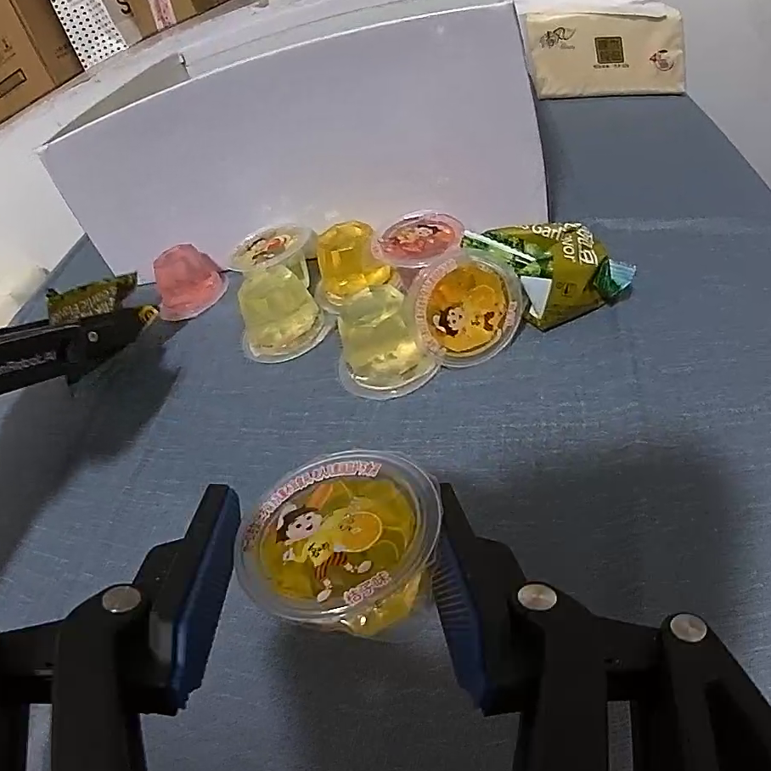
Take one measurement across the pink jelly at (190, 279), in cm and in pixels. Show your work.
Physical size ≈ 4.4 cm
Endpoints: (184, 244), (197, 316)
Size in pixels = √((197 − 184)² + (316 − 244)²) = 73 px
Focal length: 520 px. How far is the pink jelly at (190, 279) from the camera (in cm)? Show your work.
Distance from the camera = focal length × physical size ÷ size in pixels = 520 × 4.4 ÷ 73 = 31.3 cm
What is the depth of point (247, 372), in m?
0.247
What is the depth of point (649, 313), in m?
0.191
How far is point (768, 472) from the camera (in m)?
0.128
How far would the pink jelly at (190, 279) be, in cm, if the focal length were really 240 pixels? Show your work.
Distance from the camera = focal length × physical size ÷ size in pixels = 240 × 4.4 ÷ 73 = 14.5 cm
